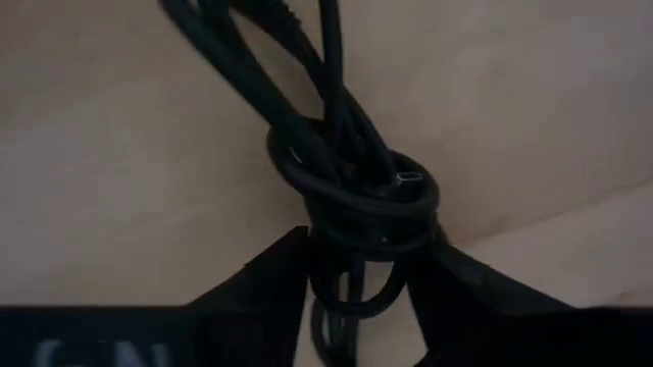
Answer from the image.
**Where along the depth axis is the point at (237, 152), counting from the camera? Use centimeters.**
Approximately 10.8 centimeters.

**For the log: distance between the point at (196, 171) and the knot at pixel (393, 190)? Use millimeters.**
They're about 65 millimeters apart.

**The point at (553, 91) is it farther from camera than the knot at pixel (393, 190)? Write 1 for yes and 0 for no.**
1

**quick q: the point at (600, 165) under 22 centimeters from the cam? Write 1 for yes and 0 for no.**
1

